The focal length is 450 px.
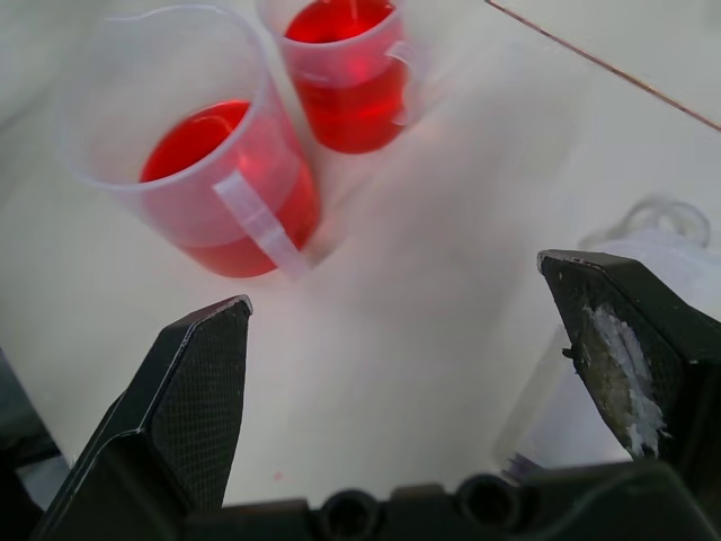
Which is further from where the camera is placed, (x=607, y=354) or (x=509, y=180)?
(x=509, y=180)

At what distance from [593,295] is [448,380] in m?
0.14

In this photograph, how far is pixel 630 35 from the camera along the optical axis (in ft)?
0.91

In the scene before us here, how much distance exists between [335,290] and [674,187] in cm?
18.9

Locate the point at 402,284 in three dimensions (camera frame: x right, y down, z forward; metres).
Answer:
(0.024, 0.008, 0.230)

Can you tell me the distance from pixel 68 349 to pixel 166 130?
12.9cm

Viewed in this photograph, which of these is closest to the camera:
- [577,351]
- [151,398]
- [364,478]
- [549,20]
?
[151,398]

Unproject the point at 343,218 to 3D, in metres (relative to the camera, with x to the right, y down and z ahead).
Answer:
(-0.007, -0.028, 0.247)

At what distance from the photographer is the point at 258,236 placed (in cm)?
18.7

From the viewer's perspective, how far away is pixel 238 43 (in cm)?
19.6

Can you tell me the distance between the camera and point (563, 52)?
276mm

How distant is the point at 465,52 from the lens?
0.923 ft

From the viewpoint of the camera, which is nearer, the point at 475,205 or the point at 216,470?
the point at 216,470

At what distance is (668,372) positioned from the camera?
0.06 meters

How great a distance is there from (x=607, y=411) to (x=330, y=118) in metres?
0.20

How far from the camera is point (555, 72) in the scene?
27.1cm

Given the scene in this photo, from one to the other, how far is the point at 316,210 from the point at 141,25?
0.12 m

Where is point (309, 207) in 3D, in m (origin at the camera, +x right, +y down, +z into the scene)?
(-0.024, -0.032, 0.231)

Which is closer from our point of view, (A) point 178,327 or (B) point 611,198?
(A) point 178,327

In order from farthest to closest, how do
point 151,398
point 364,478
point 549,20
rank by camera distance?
1. point 549,20
2. point 364,478
3. point 151,398

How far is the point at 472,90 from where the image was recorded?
26.9cm

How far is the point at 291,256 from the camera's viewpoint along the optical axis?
21.7cm

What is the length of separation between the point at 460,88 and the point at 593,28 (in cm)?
9.8
